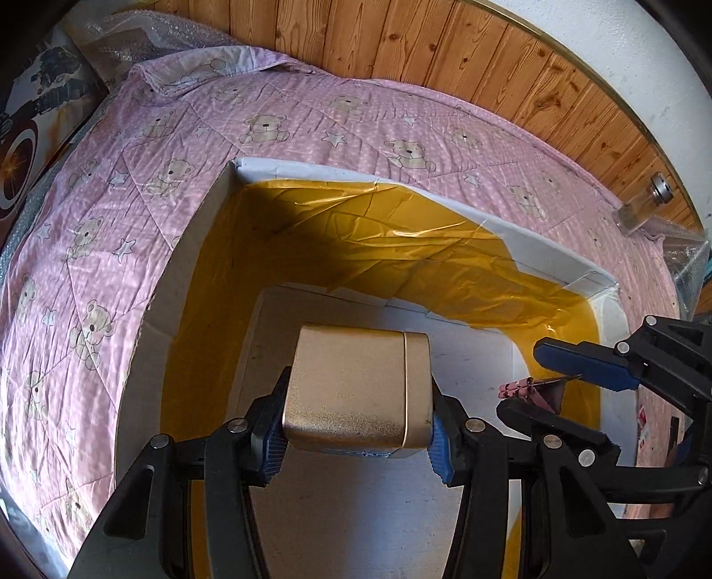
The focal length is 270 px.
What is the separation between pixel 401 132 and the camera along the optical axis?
30.7 cm

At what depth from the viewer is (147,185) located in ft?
0.72

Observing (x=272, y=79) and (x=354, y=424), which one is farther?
(x=272, y=79)

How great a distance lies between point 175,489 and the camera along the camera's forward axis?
5.0cm

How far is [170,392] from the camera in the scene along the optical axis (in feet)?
0.29

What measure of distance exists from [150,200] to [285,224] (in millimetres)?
213

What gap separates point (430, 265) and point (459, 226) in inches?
1.43

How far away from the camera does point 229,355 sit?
15.1 cm

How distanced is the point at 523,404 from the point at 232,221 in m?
0.15

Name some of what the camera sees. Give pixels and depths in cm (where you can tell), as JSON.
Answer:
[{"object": "gold tin", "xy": [358, 392], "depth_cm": 8.9}, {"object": "pink bear quilt", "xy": [311, 133], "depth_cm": 27.9}, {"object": "glass jar", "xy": [645, 205]}, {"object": "box", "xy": [547, 249], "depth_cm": 11.1}]

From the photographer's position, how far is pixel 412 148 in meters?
0.30

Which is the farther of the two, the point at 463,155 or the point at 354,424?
the point at 463,155

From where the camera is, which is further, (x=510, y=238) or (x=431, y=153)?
(x=431, y=153)

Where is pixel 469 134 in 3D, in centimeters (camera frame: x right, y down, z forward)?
(17.8, -26.3, 34.4)

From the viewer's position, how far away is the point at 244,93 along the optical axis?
29.3 cm

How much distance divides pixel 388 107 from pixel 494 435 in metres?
0.42

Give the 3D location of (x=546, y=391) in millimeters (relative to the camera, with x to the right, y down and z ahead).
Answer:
(84, 39, 95)

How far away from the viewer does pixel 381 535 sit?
0.15 meters
